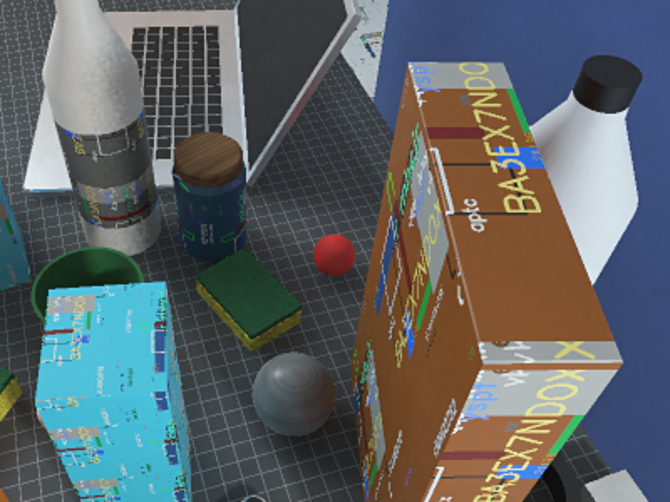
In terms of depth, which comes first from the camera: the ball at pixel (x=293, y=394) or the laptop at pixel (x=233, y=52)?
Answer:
ball
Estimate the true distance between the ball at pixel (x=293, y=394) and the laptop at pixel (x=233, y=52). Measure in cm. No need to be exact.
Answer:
53
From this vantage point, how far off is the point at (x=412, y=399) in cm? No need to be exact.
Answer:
38
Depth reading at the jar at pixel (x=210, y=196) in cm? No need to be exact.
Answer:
61
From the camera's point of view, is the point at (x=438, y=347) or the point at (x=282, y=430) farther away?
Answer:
point at (x=282, y=430)
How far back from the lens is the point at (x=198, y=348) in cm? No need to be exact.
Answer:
61
